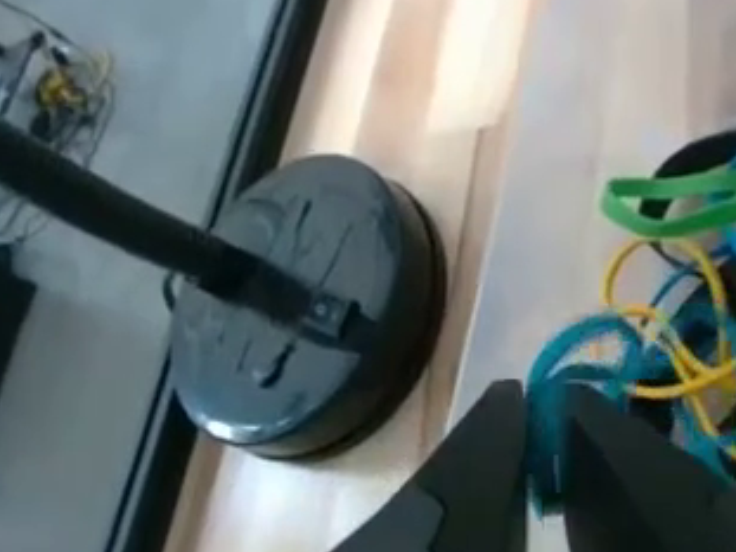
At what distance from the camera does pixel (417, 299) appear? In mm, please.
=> 285 mm
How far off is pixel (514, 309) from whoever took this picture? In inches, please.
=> 10.7 in
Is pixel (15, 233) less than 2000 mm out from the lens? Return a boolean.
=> false
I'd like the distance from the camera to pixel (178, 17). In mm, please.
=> 2657 mm
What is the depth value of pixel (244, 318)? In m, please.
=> 0.320 m
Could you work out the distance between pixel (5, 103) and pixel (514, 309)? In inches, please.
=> 123.9 in
